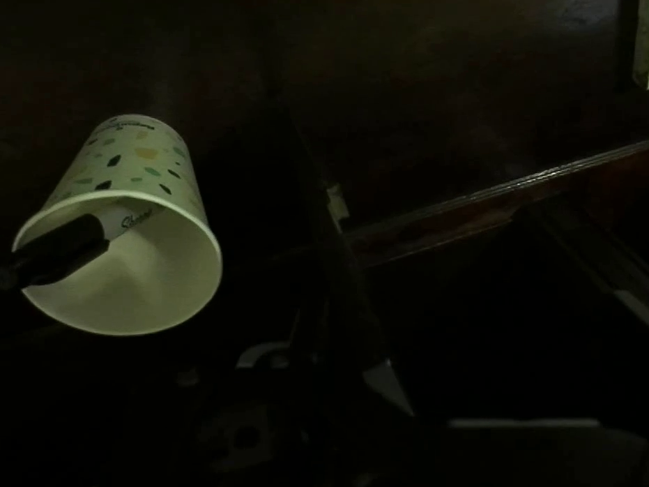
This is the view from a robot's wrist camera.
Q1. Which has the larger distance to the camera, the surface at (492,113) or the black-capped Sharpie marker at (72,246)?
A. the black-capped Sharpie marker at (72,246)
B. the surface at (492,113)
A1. B.

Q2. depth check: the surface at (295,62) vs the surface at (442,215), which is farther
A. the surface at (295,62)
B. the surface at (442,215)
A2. B.

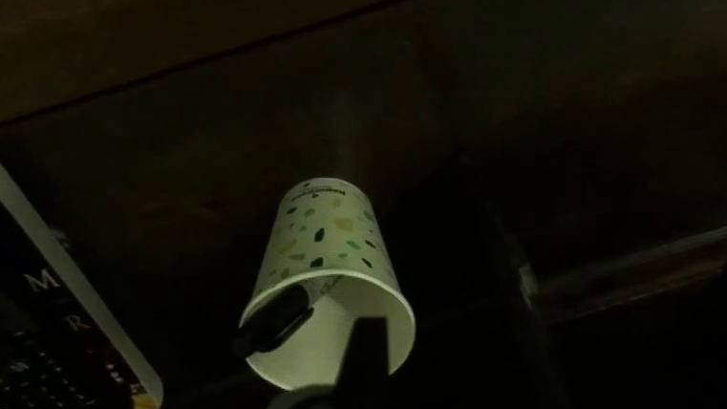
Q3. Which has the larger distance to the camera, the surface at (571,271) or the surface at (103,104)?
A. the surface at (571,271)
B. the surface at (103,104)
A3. A.

